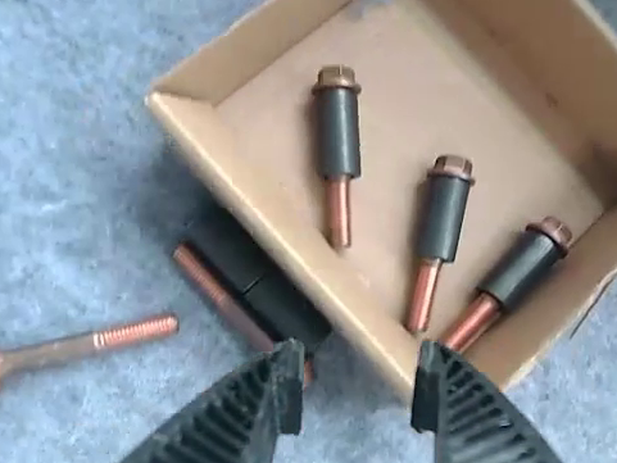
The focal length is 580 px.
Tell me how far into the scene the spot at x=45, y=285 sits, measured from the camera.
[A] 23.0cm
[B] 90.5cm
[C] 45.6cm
A

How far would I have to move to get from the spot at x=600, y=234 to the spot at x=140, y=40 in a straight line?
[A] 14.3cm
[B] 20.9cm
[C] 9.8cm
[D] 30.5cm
B

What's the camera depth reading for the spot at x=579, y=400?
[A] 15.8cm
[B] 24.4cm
B

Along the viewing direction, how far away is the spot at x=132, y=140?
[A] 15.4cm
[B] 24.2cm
B

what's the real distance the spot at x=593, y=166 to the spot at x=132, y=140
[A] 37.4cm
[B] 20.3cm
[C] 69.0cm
B

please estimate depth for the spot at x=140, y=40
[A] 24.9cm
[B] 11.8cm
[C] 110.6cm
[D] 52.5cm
A

